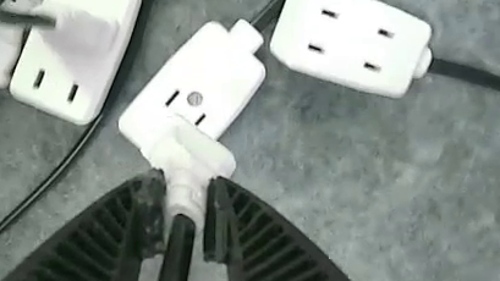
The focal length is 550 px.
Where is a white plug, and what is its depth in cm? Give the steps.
Pixel: (340, 36)
Edge pixels: (281, 15), (427, 69)
Span in the image = sqrt((427 - 281)**2 + (69 - 15)**2) = 156 px
Physical span ~ 5.6 cm
Depth = focal length * physical span / span in the image = 550 * 5.6 / 156 = 19.7 cm
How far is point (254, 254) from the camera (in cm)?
10.9
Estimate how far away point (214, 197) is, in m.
0.130
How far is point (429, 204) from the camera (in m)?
0.219
